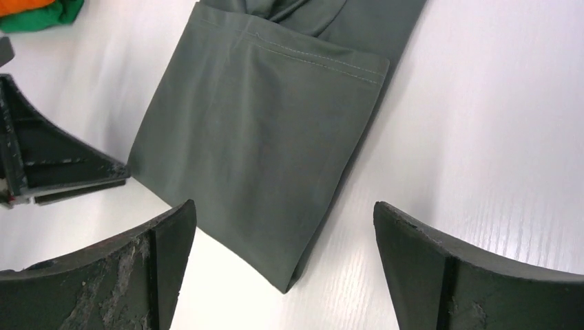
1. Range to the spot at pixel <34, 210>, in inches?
Around 15.4 in.
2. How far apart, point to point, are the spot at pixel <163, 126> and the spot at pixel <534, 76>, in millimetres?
I'd say 317 mm.
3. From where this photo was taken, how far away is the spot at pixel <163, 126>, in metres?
About 0.312 m.
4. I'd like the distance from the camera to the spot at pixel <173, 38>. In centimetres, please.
The camera is 33.2 cm from the spot at pixel <173, 38>.
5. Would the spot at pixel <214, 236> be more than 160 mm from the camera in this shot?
yes
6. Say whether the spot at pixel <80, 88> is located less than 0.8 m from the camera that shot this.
yes
